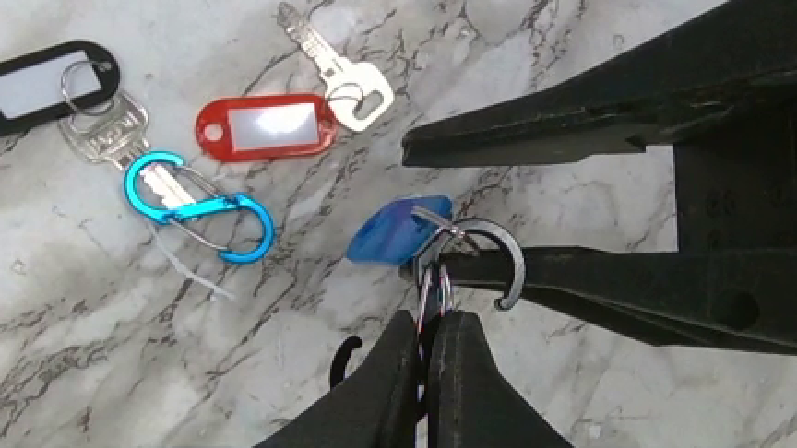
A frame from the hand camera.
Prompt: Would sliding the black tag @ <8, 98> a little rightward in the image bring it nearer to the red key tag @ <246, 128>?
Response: yes

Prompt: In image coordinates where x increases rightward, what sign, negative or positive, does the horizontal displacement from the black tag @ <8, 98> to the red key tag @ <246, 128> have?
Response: positive

